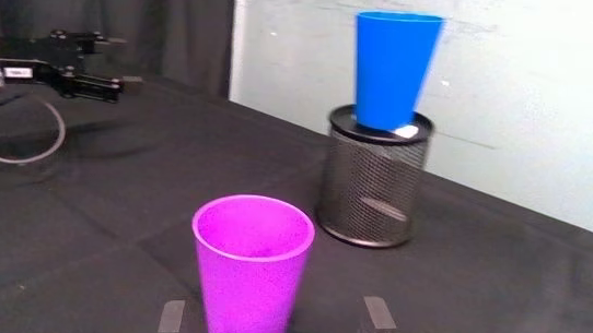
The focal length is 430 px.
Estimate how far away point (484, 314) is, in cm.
29.4
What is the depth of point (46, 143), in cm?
51.3
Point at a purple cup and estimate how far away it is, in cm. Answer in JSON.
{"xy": [254, 238], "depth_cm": 26.3}
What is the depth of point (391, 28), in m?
0.29
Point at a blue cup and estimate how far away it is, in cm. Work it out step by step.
Position in the image: (397, 42)
Edge pixels: (355, 70), (425, 72)
Apparent size = sqrt((425 - 355)^2 + (72 - 70)^2) = 70 px
True size ≈ 5.0 cm
Depth = focal length * true size / apparent size = 430 * 5.0 / 70 = 30.7 cm
